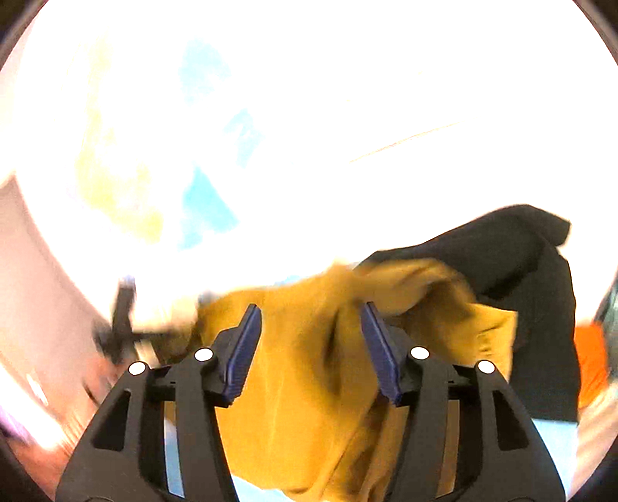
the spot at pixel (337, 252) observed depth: 0.35 m.
